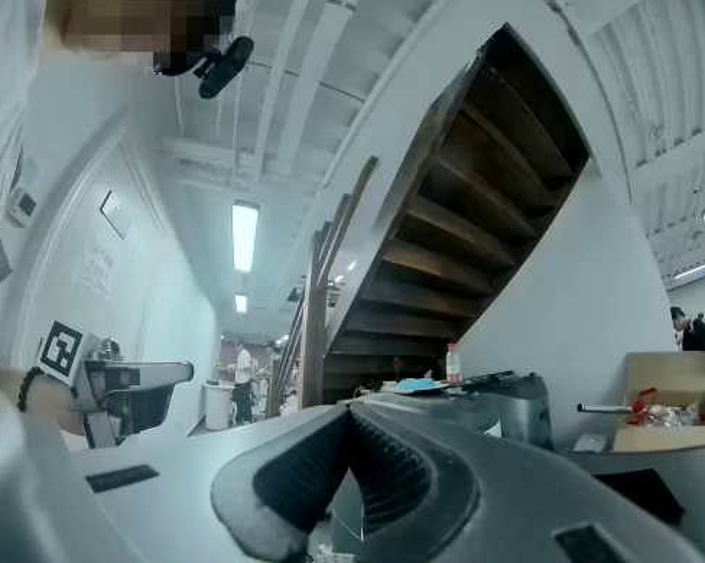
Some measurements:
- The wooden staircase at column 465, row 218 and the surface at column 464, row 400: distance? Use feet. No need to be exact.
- 4 ft
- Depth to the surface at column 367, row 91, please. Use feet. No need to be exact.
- 3 ft
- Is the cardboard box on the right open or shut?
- Open
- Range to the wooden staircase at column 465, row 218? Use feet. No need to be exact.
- 4 ft
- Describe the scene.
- A wide-angle view looks across an indoor space with white walls and a white beamed ceiling, with dark gripper fingers in the foreground. A dark flight of steps rises through the middle, and a cluttered surface sits below it. People are visible in the background, and an open carton is at the right.
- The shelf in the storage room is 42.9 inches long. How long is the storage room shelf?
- The storage room shelf is 42.9 inches long.
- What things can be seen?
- There is a staircase, a bottle, a cardboard box, a white door, ceiling lights, a black and white square marker and some people.
